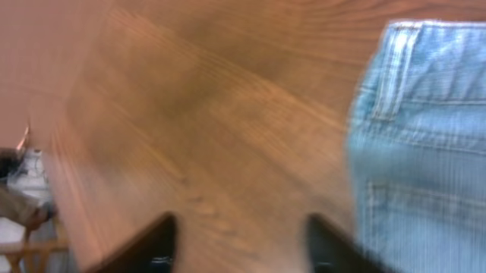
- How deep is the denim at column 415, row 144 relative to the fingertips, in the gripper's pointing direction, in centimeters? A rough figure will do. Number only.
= 11
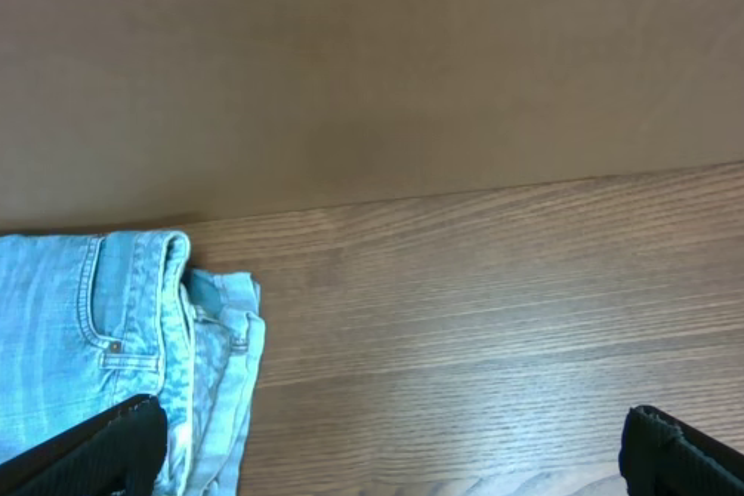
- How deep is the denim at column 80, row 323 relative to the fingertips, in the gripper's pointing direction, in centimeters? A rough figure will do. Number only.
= 26
